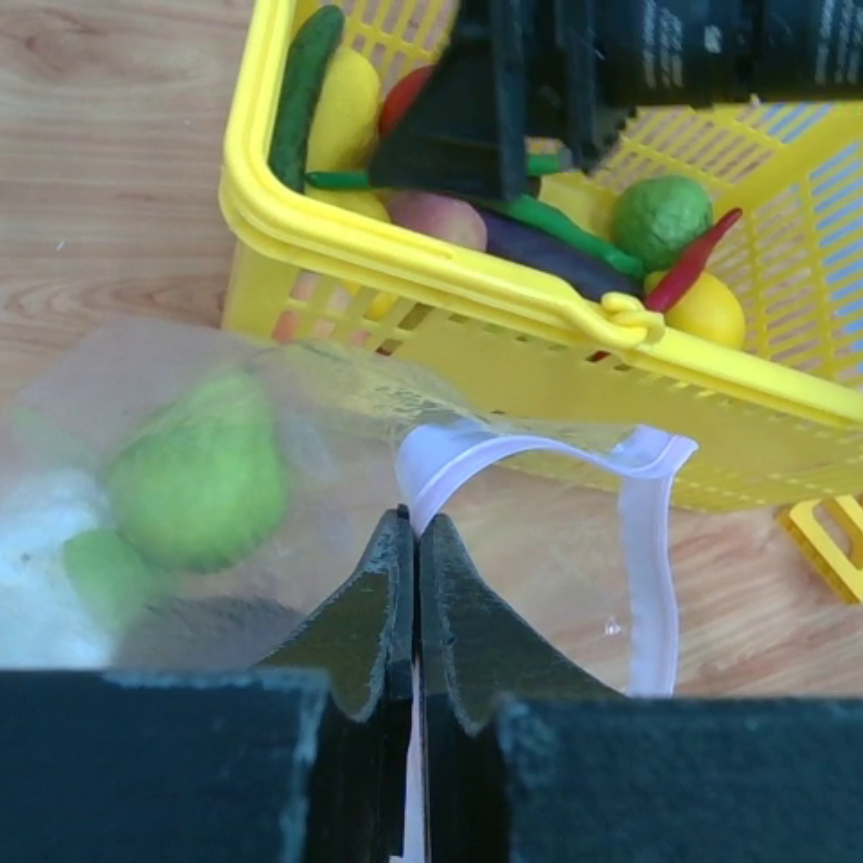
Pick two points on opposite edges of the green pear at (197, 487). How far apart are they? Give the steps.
Actual size ≈ 8.1 cm
Edge pixels: (137, 549), (274, 411)
Size in pixels = √((274 − 137)² + (549 − 411)²) = 194 px
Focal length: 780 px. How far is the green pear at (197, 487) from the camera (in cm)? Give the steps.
Distance = focal length × actual size ÷ size in pixels = 780 × 8.1 ÷ 194 = 32.6 cm
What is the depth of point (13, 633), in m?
0.320
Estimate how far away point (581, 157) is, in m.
0.309
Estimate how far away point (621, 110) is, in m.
0.310
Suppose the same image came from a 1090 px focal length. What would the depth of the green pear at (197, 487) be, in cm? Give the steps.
Distance = focal length × actual size ÷ size in pixels = 1090 × 8.1 ÷ 194 = 45.5 cm
